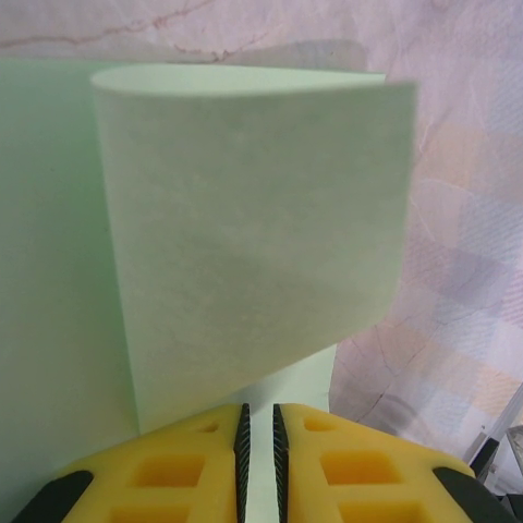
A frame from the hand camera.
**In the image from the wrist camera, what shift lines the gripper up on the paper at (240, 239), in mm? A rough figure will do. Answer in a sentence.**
The offset is 4 mm to the left and 44 mm up.

